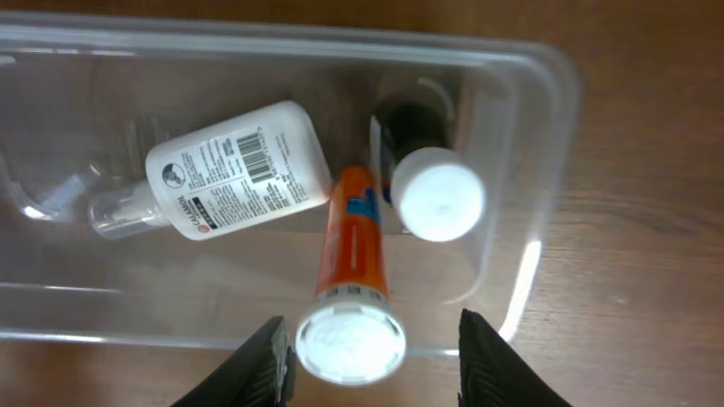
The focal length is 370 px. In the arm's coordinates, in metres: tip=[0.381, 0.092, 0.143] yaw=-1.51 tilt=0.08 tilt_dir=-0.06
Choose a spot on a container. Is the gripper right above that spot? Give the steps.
Container: at (117, 84)
Going straight down, the gripper lands at: (358, 294)
Offset right in the picture ≈ -0.146 m
Offset up in the picture ≈ 0.057 m
Picture right, in the arm's axes = (cos(yaw), sin(yaw)) = (cos(-1.51), sin(-1.51)) = (0.061, -0.998)
Picture up, in the arm's axes = (-sin(yaw), cos(yaw)) = (0.998, 0.061)
Move = offset right · picture right + offset up · picture up = -0.146 · (0.061, -0.998) + 0.057 · (0.998, 0.061) = (0.048, 0.149) m
New position = tip + move = (0.381, 0.092) + (0.048, 0.149) = (0.429, 0.241) m
Distance to move = √(0.048² + 0.149²) = 0.157 m
Lined up (within 0.02 m)? 0.157 ≥ 0.02, so no
